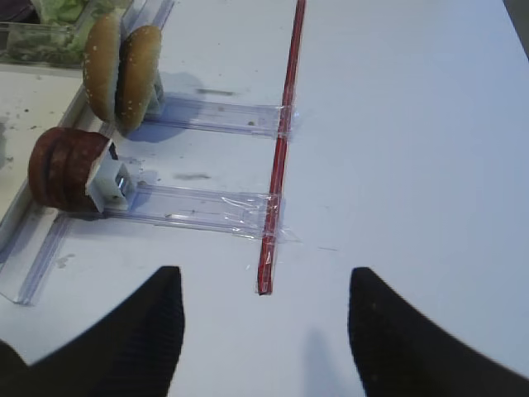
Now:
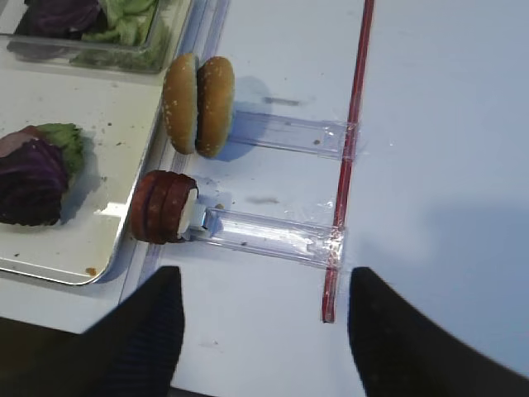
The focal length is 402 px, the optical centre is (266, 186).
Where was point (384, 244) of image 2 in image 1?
[324, 212]
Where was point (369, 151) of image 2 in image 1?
[304, 131]
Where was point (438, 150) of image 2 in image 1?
[371, 130]
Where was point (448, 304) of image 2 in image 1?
[398, 268]
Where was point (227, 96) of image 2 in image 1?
[153, 49]
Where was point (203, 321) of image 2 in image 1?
[111, 302]
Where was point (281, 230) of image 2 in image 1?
[211, 201]
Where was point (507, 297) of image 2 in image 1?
[459, 257]
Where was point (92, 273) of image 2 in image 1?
out of view
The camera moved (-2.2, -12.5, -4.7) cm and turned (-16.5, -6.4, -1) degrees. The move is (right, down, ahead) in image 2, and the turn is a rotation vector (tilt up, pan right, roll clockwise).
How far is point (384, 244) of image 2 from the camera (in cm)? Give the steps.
In image 1: (324, 212)
Lens distortion: small
Corrected for the turn = (324, 212) rotated by (16.5, 6.4, 1) degrees = (374, 95)
Shift in y = 95 − 244 = -149 px
Pixels from centre = 95 − 186 = -91 px
Depth = (focal length × move down − pixels from centre × move ahead) ÷ shift = (402 × (-12.5) − (-91) × (-4.7)) ÷ (-149) = (-5025 − 427.7) ÷ (-149) = -5452.7 ÷ (-149) = 36.6 cm
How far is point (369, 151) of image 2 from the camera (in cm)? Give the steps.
In image 1: (304, 131)
Lens distortion: small
Corrected for the turn = (304, 131) rotated by (16.5, 6.4, 1) degrees = (358, 3)
Shift in y = 3 − 151 = -148 px
Pixels from centre = 3 − 186 = -183 px
Depth = (focal length × move down − pixels from centre × move ahead) ÷ shift = (402 × (-12.5) − (-183) × (-4.7)) ÷ (-148) = (-5025 − 860.1) ÷ (-148) = -5885.1 ÷ (-148) = 39.8 cm
